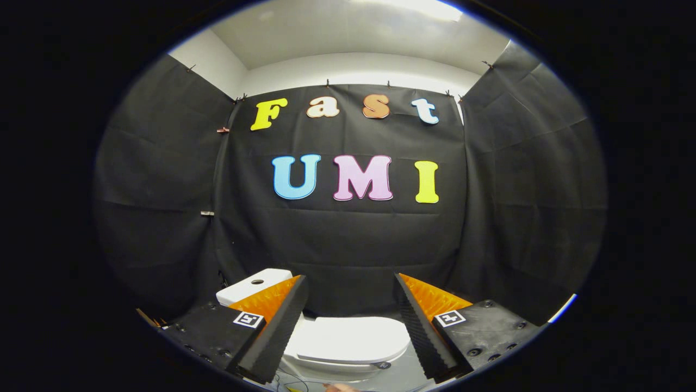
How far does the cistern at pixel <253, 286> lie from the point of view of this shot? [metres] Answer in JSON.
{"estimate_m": 0.453}
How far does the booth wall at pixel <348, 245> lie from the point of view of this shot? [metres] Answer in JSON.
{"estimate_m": 0.974}
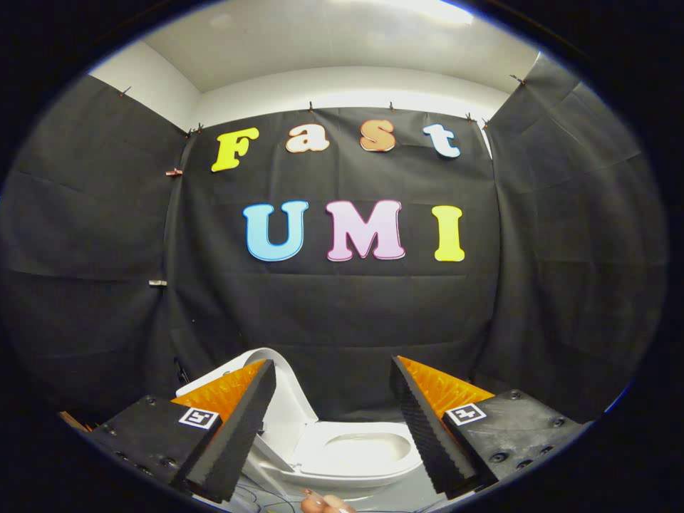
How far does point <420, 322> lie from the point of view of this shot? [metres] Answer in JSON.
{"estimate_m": 0.953}
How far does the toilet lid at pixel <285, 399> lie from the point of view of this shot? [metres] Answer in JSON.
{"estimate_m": 0.537}
